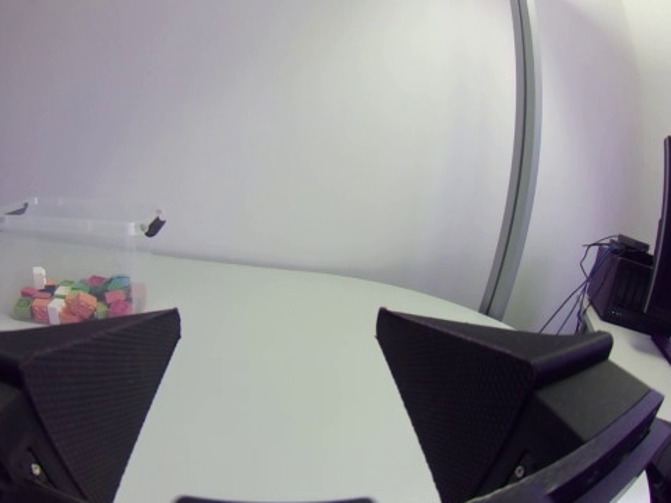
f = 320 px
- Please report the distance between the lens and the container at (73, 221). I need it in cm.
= 29.2
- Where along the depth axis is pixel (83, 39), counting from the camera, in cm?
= 52.5
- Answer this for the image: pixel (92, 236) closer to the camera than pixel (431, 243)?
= yes
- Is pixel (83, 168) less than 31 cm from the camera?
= no
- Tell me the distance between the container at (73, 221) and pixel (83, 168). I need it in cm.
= 53.1
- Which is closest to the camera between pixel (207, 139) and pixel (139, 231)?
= pixel (139, 231)
